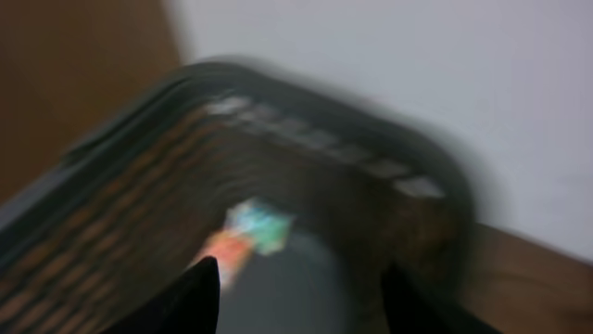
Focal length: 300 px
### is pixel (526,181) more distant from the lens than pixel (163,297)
yes

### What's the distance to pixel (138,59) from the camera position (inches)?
Pixel (138,59) has a depth from the camera of 17.8 inches.

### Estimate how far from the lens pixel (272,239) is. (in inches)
In camera coordinates, pixel (272,239) has a depth of 16.9 inches.

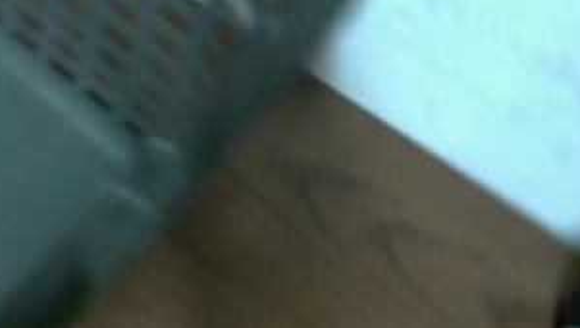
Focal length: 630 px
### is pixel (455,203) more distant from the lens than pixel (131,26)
yes

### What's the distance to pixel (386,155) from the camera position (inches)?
Pixel (386,155) has a depth from the camera of 22.3 inches.

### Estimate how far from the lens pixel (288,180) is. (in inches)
In camera coordinates, pixel (288,180) has a depth of 20.4 inches.

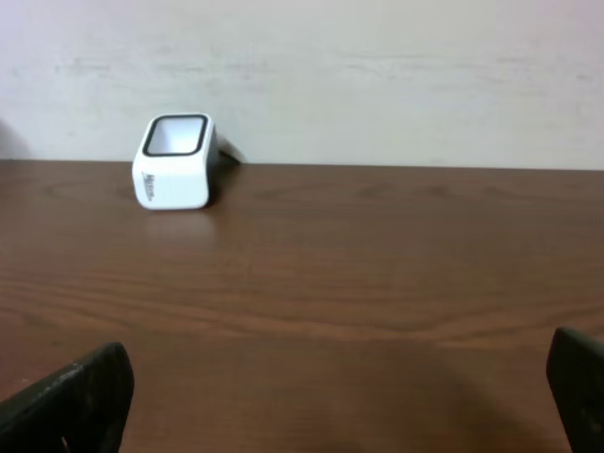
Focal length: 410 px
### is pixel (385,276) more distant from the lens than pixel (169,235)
no

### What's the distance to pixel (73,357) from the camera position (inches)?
Pixel (73,357) has a depth from the camera of 12.6 inches.

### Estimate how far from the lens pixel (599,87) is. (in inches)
In camera coordinates, pixel (599,87) has a depth of 19.7 inches.

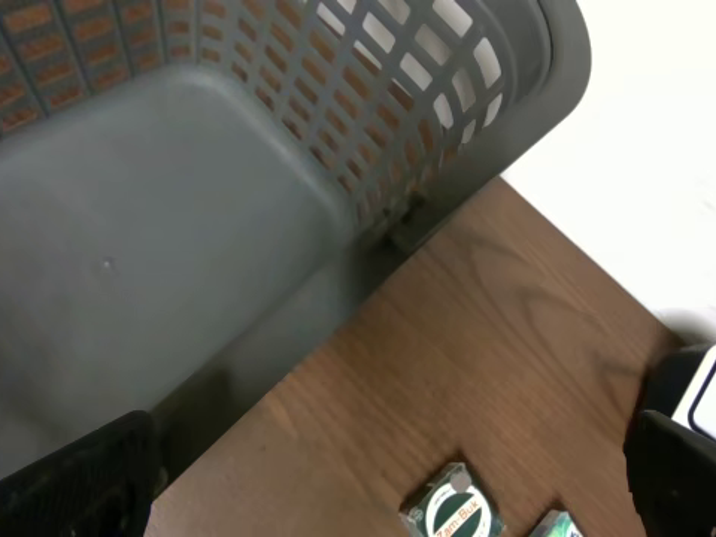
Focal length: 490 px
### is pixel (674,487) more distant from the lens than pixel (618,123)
no

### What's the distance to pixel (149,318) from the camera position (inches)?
Pixel (149,318) has a depth from the camera of 14.0 inches.

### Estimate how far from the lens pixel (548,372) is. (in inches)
In camera coordinates, pixel (548,372) has a depth of 18.7 inches.

